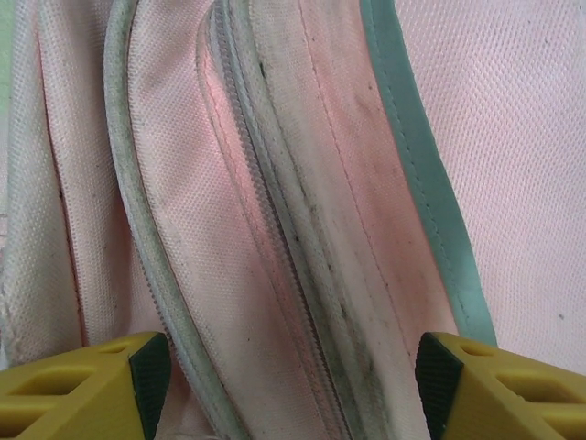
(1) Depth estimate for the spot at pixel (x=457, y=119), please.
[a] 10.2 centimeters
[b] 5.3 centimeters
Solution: a
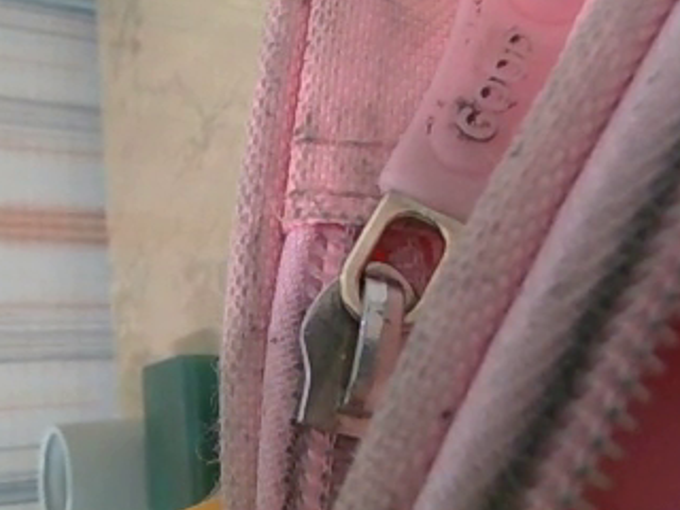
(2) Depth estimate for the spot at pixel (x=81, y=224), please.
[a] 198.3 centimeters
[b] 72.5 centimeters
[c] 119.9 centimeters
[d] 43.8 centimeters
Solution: b
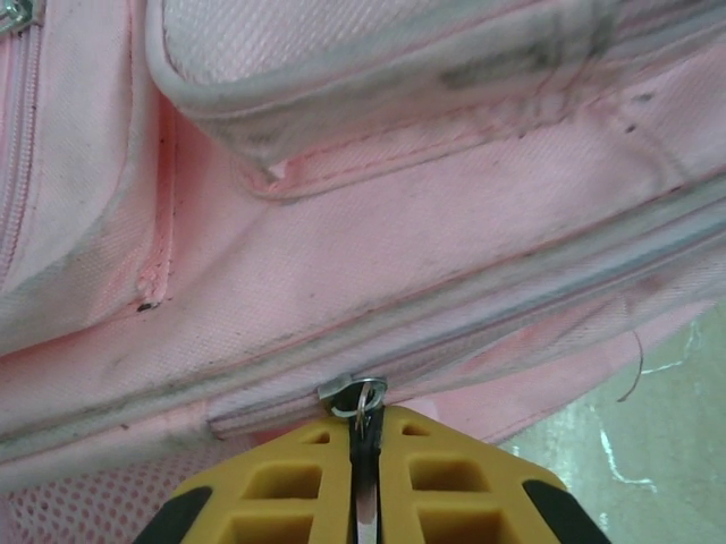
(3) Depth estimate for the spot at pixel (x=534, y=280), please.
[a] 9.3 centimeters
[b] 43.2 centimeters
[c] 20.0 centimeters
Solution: a
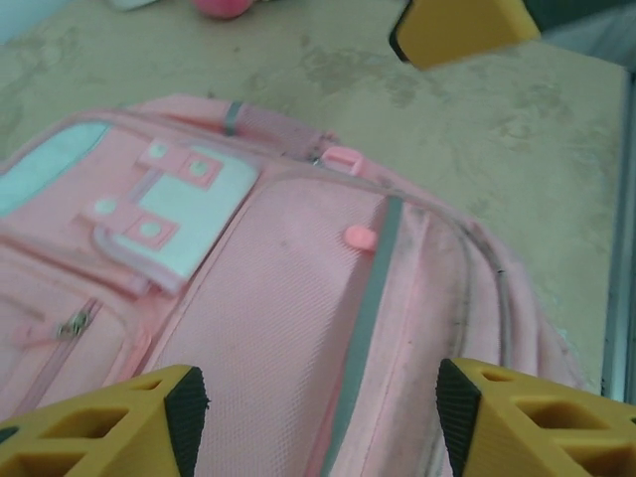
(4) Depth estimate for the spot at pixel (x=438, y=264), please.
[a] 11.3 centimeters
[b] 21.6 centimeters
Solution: b
